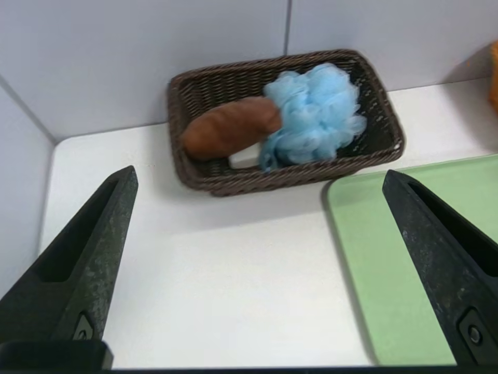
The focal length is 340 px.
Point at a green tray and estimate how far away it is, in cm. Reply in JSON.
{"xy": [486, 201], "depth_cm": 48.0}
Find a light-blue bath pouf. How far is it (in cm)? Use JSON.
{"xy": [314, 115], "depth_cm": 44.2}
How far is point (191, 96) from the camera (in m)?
0.512
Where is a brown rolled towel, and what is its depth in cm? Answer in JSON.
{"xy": [229, 127], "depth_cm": 43.2}
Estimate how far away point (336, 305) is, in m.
0.425
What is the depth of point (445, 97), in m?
0.587
